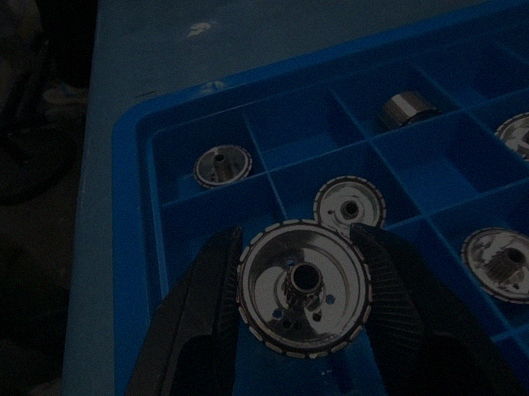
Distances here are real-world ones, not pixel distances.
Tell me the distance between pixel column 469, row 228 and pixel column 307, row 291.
I get 122 millimeters.
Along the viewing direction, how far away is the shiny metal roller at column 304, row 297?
It's about 82 millimeters away.
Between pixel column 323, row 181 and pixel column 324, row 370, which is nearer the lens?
Pixel column 324, row 370.
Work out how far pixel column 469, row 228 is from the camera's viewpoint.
I'd estimate 160 millimeters.
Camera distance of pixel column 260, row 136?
Roughly 198 millimeters from the viewpoint.
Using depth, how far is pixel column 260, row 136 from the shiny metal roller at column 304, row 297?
Roughly 132 millimeters.
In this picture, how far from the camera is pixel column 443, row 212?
Maybe 143 millimeters.
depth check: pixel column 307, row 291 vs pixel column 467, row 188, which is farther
pixel column 467, row 188
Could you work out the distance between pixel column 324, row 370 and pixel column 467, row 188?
About 128 millimeters.
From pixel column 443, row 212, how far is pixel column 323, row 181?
That's roughly 59 millimeters.
